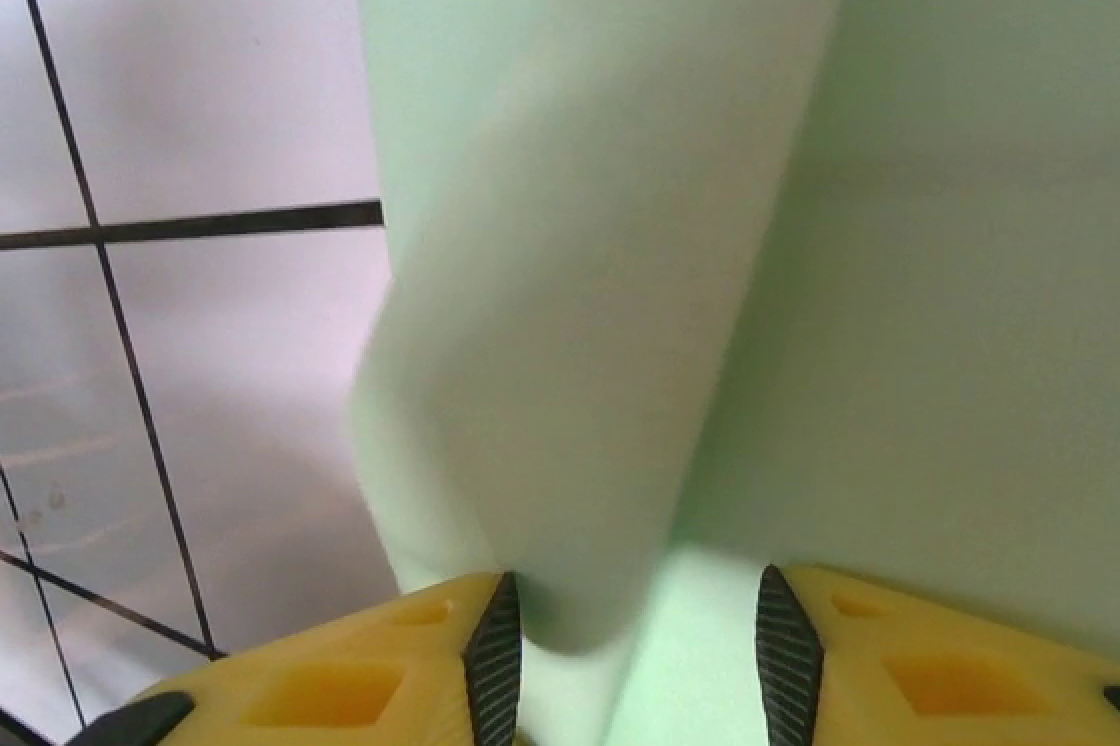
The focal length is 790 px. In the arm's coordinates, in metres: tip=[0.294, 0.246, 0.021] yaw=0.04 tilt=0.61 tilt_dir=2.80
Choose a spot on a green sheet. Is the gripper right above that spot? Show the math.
Green sheet: pixel (981, 395)
Spot straight below the gripper: (682, 570)
Offset right in the image: about 0.033 m
Offset up in the image: about 0.030 m
Image right, in the arm's axes = (cos(yaw), sin(yaw)) = (cos(0.04), sin(0.04)) = (0.999, 0.040)
Image up, in the arm's axes = (-sin(yaw), cos(yaw)) = (-0.040, 0.999)
Move = offset right * image right + offset up * image up = 0.033 * (0.999, 0.040) + 0.030 * (-0.040, 0.999) = (0.032, 0.031) m
Goal = tip + move = (0.294, 0.246) + (0.032, 0.031) = (0.326, 0.277) m
Distance to move = sqrt(0.032^2 + 0.031^2) = 0.045 m
Lined up (within 0.02 m)? 0.045 >= 0.02, so no
